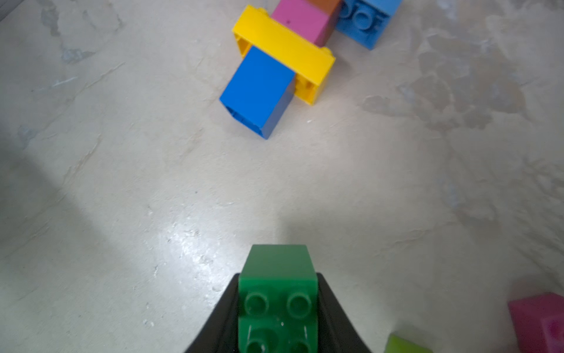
The spot at x=121, y=210 has a depth from the camera of 15.2 cm.
The distance between the lens and the spot at x=424, y=119 is 14.9 cm.
The picture puts the spot at x=347, y=331 at a depth of 6.3 cm.
Seen from the camera, the spot at x=424, y=245 lies at a depth of 14.3 cm.
distance from the spot at x=424, y=119 to the spot at x=306, y=110 is roughly 8.9 cm
The spot at x=306, y=110 has a depth from the camera of 15.3 cm.
